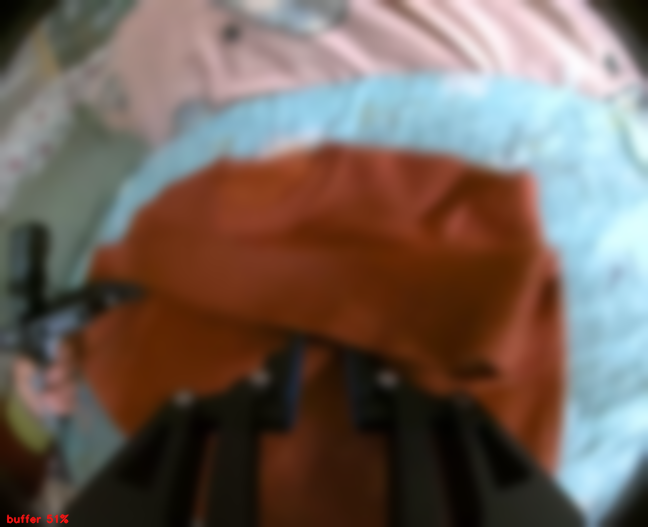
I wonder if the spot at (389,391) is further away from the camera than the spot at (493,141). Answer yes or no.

no

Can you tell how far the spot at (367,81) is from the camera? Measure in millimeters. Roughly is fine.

254 millimetres

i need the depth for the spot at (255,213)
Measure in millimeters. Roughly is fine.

214 millimetres

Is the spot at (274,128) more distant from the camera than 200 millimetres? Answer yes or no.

yes

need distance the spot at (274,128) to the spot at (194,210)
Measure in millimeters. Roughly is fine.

146 millimetres

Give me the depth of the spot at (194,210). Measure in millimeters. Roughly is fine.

251 millimetres

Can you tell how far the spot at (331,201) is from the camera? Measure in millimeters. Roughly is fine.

187 millimetres

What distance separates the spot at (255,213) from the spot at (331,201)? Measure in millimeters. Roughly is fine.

72 millimetres

